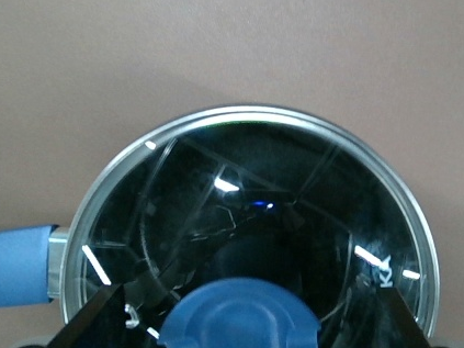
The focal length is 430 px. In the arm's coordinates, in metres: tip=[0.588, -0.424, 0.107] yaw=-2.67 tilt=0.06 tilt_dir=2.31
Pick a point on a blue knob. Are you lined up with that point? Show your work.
Blue knob: at (242, 337)
Going straight down, the gripper lands at: (252, 295)
Gap right in the picture: about -0.002 m
Gap up in the picture: about -0.002 m
Picture right, in the arm's axes = (cos(yaw), sin(yaw)) = (cos(-2.67), sin(-2.67)) = (-0.891, -0.454)
Picture up, in the arm's axes = (-sin(yaw), cos(yaw)) = (0.454, -0.891)
Move = gap right * picture right + gap up * picture up = -0.002 * (-0.891, -0.454) + (-0.002) * (0.454, -0.891) = (0.001, 0.003) m
Target = tip + move = (0.588, -0.424) + (0.001, 0.003) = (0.589, -0.421) m
Length of the move = sqrt(0.001^2 + 0.003^2) = 0.003 m
Lined up (within 0.02 m)? 0.003 < 0.02, so yes
